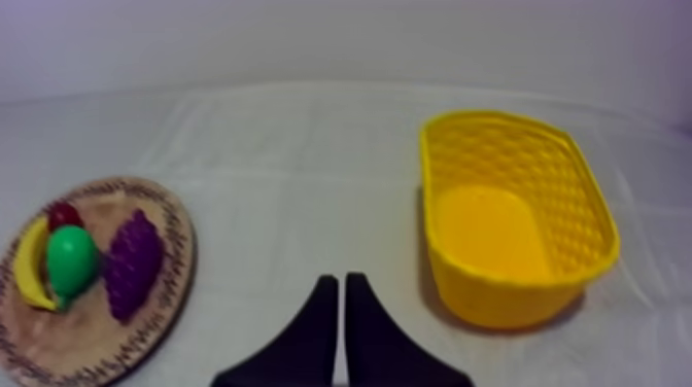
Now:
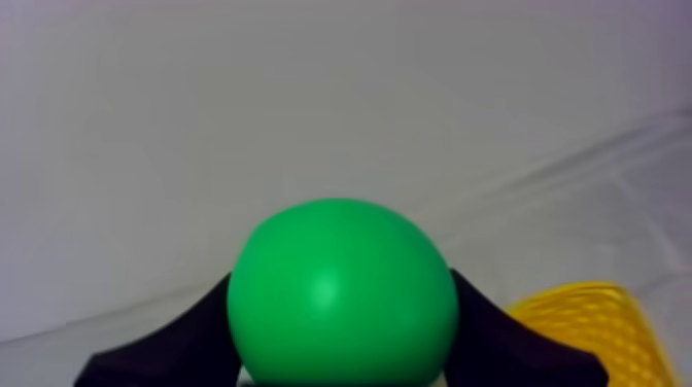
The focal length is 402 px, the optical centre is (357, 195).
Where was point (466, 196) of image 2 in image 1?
[475, 87]
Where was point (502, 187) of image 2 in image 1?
[504, 93]
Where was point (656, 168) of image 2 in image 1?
[636, 133]
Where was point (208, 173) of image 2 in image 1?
out of view
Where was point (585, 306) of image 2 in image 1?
[543, 133]
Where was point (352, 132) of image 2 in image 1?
out of view
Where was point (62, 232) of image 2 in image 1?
out of view
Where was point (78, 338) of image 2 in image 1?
[116, 97]
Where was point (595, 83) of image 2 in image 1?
[599, 44]
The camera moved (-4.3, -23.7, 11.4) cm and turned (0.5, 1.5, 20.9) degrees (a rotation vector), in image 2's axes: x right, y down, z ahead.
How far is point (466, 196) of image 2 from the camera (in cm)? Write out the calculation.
Same point in image 1: (475, 87)
Lens distortion: too large to triangulate
Depth ≈ 54.1 cm
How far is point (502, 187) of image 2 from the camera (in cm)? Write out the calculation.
Same point in image 1: (504, 93)
Lens distortion: too large to triangulate
Depth ≈ 54.2 cm
